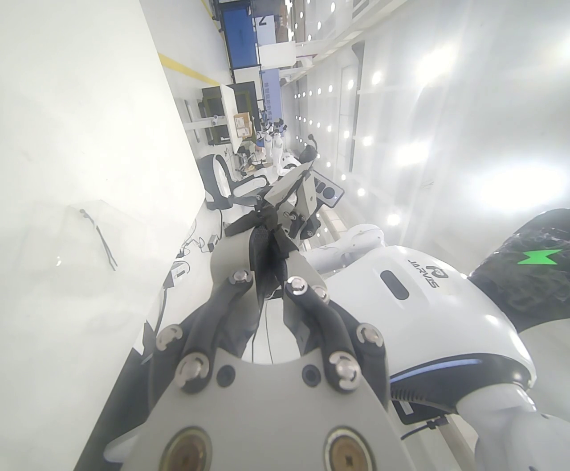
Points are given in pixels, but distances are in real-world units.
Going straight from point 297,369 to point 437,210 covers 4.38 meters.
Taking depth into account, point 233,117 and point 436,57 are 3.34 meters apart.
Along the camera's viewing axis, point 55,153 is 0.26 meters out.
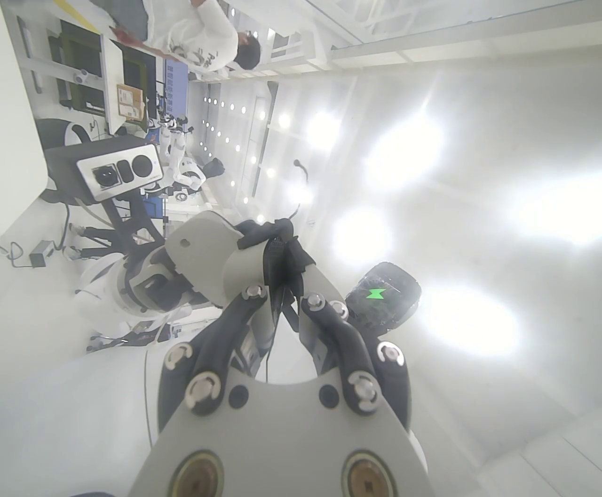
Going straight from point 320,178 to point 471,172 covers 2.39 meters.
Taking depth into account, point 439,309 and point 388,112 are 2.77 meters apart.
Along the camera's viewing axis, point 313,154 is 4.27 meters out.
